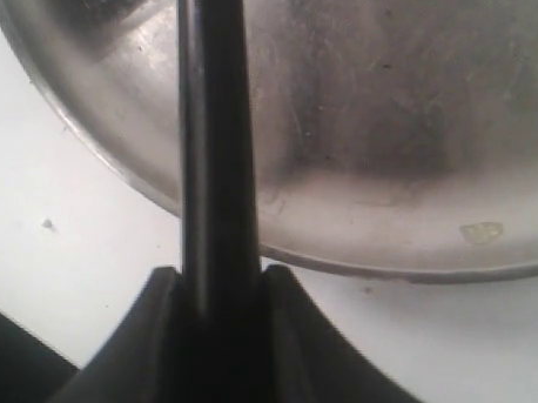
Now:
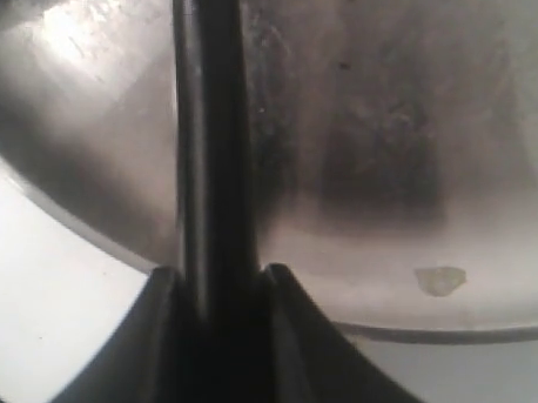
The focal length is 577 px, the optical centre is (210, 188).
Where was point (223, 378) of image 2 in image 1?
moved
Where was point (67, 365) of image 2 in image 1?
hidden
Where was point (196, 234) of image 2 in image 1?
moved
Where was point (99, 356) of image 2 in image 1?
on the gripper
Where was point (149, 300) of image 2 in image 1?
on the gripper
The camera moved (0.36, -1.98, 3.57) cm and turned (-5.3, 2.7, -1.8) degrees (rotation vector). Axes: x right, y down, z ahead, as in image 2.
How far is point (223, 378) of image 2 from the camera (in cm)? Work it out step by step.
Same point in image 1: it moved, so can't triangulate
Depth ≈ 10.2 cm
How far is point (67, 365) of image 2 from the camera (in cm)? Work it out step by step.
Same point in image 1: hidden, so can't triangulate
Depth ≈ 16.2 cm
